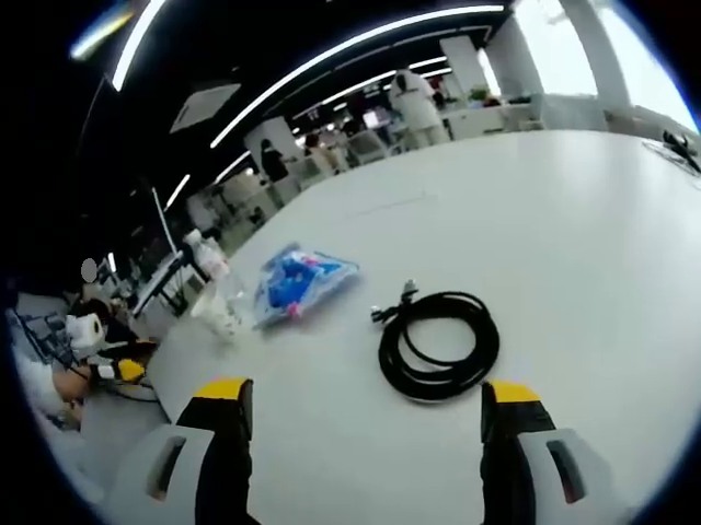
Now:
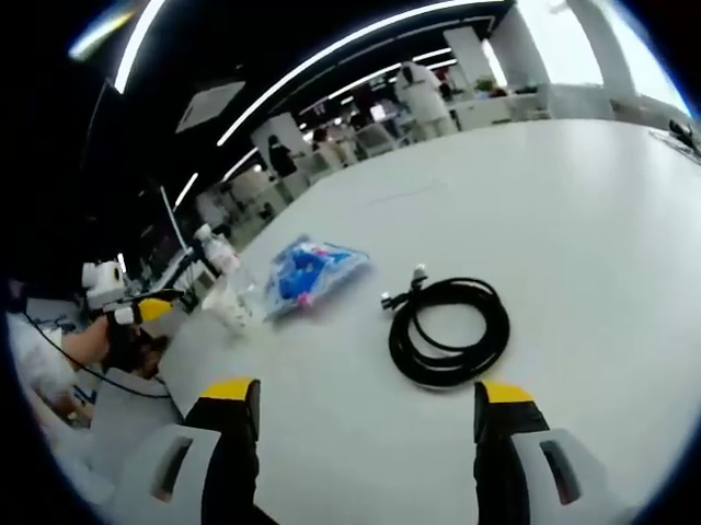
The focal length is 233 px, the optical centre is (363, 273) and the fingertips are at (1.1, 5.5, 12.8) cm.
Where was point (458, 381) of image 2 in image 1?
[447, 395]
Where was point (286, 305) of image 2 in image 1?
[275, 314]
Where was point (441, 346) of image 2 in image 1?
[432, 360]
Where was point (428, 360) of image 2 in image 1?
[418, 374]
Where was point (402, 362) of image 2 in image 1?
[392, 375]
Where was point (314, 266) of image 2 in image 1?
[304, 276]
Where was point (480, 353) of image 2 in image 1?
[469, 368]
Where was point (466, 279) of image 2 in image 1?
[456, 293]
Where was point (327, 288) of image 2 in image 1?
[317, 299]
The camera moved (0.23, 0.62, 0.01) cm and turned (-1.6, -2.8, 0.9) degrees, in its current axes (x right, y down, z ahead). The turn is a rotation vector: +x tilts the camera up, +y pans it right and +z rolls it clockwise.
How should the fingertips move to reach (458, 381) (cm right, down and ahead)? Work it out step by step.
In image 1: (447, 395)
Lens distortion: too large to triangulate
Estimated depth ≈ 14.5 cm
Right of the camera ≈ 6.9 cm
Down from the camera ≈ 7.8 cm
Offset = (right, down, depth) − fingertips = (6.9, 7.8, 14.5) − (1.1, 5.5, 12.8) = (5.8, 2.3, 1.7) cm
Between the fingers? no
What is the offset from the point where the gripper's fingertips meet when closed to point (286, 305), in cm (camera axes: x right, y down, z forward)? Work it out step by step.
In image 1: (275, 314)
Lens distortion: small
With the camera's turn undone = (275, 314) rotated by (1.6, 2.8, -0.9) degrees = (289, 308)
Disparity in x = 289 − 286 = 3 px, too small to triangulate
Estimated depth ≈ 31.5 cm
Right of the camera ≈ -10.9 cm
Down from the camera ≈ 4.5 cm
Offset = (right, down, depth) − fingertips = (-10.9, 4.5, 31.5) − (1.1, 5.5, 12.8) = (-12.0, -1.0, 18.7) cm
Between the fingers? no
